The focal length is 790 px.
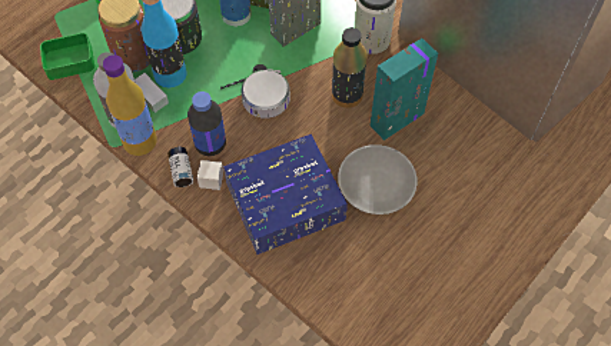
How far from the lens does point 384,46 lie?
1.439 m

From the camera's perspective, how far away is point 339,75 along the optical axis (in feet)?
4.333

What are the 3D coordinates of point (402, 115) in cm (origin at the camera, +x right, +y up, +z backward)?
(16.1, 9.7, -133.5)

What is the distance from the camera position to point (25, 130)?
2211 millimetres

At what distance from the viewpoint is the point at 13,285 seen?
1.994m

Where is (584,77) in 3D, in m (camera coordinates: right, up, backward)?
(0.441, 0.152, -1.288)

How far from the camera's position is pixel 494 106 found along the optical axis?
1.385m

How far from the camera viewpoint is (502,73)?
51.42 inches

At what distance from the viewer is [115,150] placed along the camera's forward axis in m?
1.360

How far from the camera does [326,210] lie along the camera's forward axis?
123.9 cm

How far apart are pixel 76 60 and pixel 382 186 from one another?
0.613 meters

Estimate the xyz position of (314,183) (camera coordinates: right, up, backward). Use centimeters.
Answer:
(1.3, -1.7, -126.1)

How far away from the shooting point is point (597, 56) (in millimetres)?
1247

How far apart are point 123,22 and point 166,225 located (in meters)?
0.861
